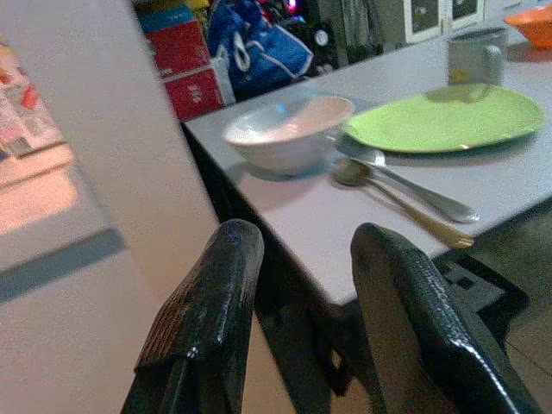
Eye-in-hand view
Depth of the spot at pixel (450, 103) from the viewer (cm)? 50.2 centimeters.
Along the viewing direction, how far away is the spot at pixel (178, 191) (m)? 0.340 meters.
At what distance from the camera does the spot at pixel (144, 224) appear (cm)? 34.5 centimeters.
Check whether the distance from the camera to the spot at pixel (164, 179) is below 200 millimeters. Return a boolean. False
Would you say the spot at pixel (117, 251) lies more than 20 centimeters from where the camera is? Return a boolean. True
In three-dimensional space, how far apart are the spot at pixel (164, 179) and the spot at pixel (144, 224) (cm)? 5.2 centimeters.
